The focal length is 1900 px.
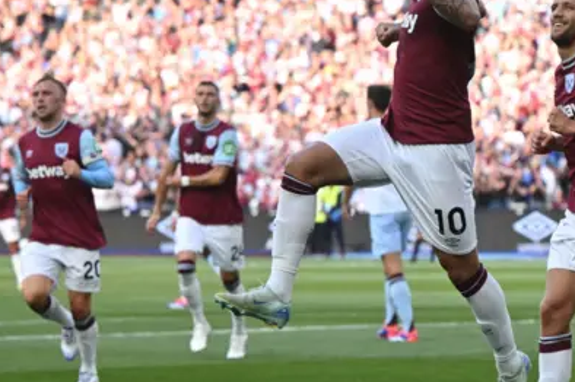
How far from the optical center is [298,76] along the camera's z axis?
155 ft

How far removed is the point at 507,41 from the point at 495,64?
2.11 ft

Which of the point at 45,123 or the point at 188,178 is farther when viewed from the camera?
the point at 188,178

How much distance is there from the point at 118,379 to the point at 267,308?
17.8 ft

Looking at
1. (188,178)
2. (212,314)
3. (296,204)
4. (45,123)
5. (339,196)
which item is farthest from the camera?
(339,196)

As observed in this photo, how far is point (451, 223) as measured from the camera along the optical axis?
1051 cm

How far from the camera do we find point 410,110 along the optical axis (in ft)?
34.6

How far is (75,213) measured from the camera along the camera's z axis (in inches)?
599

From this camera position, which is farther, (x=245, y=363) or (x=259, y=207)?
(x=259, y=207)

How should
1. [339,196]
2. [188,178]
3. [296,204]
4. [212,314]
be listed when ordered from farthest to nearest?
[339,196] → [212,314] → [188,178] → [296,204]

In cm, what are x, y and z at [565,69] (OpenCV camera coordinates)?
(156, -68, 1059)

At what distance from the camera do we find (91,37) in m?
51.8

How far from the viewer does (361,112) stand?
147ft

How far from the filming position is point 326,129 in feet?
146

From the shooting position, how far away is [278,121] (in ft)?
149

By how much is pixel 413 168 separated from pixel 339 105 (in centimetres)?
3418

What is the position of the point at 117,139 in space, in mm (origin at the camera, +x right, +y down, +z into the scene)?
(-4258, -1300, 47771)

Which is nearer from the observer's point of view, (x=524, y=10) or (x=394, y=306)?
(x=394, y=306)

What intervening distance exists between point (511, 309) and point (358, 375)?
906cm

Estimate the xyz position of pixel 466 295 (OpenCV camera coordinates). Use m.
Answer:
(1.02, 0.60, 10.84)

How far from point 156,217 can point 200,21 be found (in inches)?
1285

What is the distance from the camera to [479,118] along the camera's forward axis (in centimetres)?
4284

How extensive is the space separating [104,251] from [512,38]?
35.3 feet
